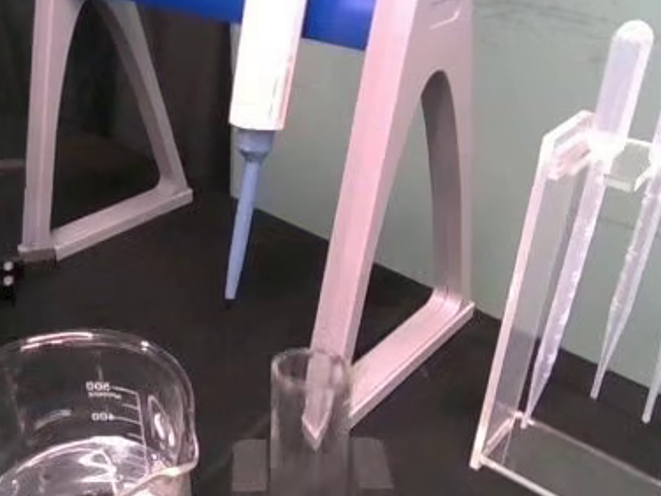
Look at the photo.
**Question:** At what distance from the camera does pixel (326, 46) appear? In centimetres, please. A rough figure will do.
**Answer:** 90 cm.

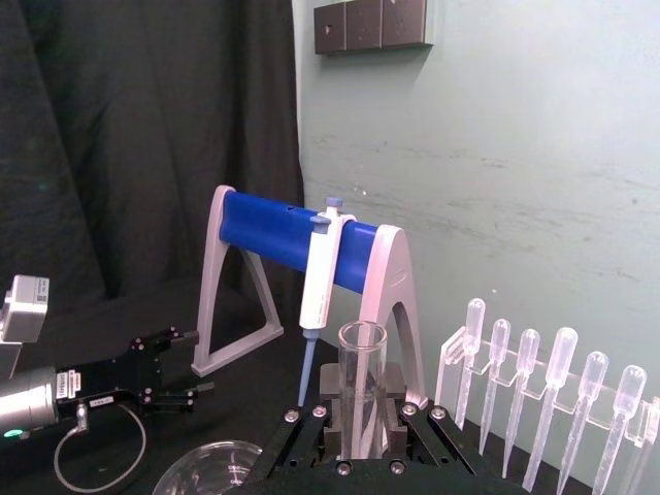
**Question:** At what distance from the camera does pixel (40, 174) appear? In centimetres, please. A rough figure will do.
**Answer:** 69 cm.

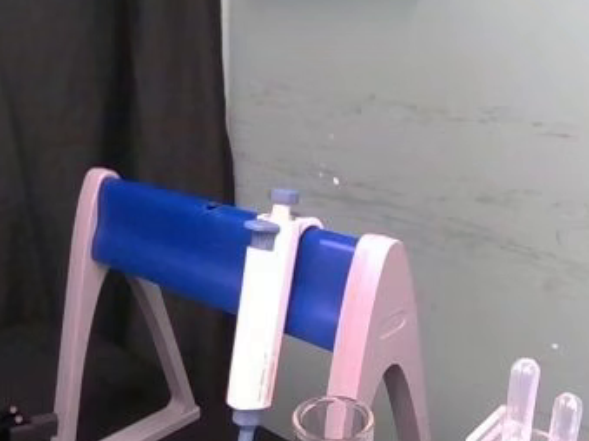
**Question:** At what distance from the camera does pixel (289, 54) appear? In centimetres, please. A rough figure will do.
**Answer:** 94 cm.

